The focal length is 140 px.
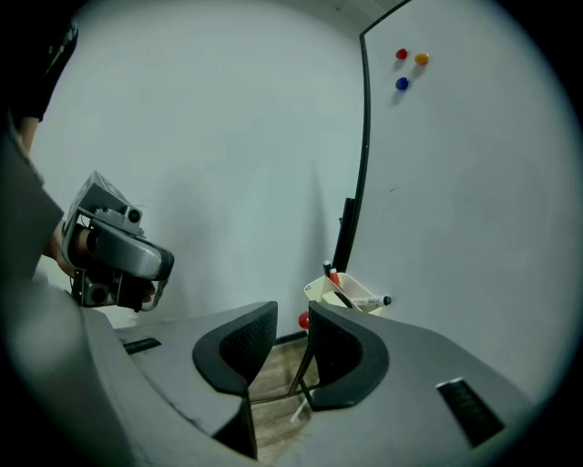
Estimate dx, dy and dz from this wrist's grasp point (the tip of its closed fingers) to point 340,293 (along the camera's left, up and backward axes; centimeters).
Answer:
(-9.5, -5.7, -12.2)

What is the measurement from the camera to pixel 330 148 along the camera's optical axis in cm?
71.1

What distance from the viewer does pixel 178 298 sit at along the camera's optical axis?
1.899ft

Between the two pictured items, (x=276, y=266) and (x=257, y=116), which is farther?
(x=276, y=266)

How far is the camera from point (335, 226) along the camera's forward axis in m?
0.855

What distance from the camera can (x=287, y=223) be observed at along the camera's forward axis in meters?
0.723

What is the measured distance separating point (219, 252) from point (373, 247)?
2.091 ft

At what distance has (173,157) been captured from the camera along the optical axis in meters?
0.442

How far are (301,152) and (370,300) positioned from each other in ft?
2.308

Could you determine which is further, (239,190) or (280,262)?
(280,262)

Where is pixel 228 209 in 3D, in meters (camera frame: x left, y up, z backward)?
(0.290, 0.105, -0.594)

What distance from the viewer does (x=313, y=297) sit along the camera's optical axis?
0.258 m

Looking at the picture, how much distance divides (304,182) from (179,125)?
66.5 centimetres

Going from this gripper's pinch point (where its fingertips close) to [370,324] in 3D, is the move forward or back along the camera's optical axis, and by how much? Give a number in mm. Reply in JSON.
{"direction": "back", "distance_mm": 41}

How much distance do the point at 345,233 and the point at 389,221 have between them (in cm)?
10.3

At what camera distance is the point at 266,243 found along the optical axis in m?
0.705

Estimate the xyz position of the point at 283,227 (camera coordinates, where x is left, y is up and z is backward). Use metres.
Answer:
(0.041, 0.024, -0.721)

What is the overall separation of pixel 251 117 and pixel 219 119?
0.498 ft

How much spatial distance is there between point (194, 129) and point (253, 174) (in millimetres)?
348

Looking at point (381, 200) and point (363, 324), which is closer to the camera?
point (363, 324)

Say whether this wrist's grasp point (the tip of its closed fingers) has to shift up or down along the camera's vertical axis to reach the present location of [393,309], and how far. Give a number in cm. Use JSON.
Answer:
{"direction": "down", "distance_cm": 7.1}

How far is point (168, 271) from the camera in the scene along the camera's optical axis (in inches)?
3.25

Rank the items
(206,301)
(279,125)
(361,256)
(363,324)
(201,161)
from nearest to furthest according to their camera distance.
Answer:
1. (363,324)
2. (361,256)
3. (201,161)
4. (279,125)
5. (206,301)

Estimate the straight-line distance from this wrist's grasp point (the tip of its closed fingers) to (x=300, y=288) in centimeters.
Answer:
82.9

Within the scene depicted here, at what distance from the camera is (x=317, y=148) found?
0.683m

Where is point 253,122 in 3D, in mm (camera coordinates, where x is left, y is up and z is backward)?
(177, 514, -535)

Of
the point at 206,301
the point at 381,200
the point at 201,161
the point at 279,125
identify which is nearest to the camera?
the point at 381,200
